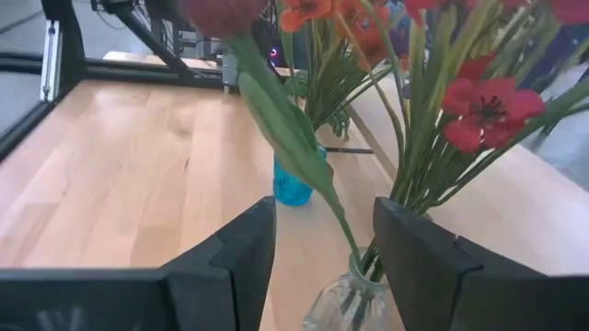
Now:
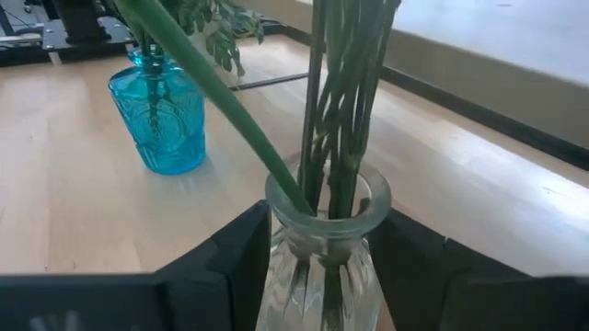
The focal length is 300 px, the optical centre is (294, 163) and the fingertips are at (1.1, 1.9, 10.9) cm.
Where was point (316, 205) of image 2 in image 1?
[367, 270]
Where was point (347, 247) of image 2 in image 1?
[373, 293]
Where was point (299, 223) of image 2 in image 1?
[356, 276]
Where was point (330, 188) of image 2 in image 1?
[375, 266]
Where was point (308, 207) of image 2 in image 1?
[362, 270]
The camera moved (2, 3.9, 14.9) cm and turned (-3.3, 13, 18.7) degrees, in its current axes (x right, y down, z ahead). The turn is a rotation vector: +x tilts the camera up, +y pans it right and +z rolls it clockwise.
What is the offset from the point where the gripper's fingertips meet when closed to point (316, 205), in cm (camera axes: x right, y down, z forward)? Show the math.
In image 1: (367, 270)
Lens distortion: small, but the parallax is too slight for a reliable depth
Depth by eye ≈ 10.1 cm
Right of the camera = (x - centre x) · depth / focal length = (316 - 294) · 10.1 / 300 = 0.7 cm
Down from the camera = (y - centre y) · depth / focal length = (205 - 163) · 10.1 / 300 = 1.4 cm
Offset = (right, down, depth) - fingertips = (0.7, 1.4, 10.1) - (1.1, 1.9, 10.9) = (-0.4, -0.5, -0.8) cm
Would the fingertips close on that exact spot? yes
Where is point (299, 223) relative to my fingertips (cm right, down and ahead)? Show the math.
In image 1: (356, 276)
Lens distortion: small, but the parallax is too slight for a reliable depth
Depth by eye ≈ 8.9 cm
Right of the camera = (x - centre x) · depth / focal length = (299 - 294) · 8.9 / 300 = 0.1 cm
Down from the camera = (y - centre y) · depth / focal length = (223 - 163) · 8.9 / 300 = 1.8 cm
Offset = (right, down, depth) - fingertips = (0.1, 1.8, 8.9) - (1.1, 1.9, 10.9) = (-1.0, -0.1, -2.0) cm
Would the fingertips close on that exact spot? yes
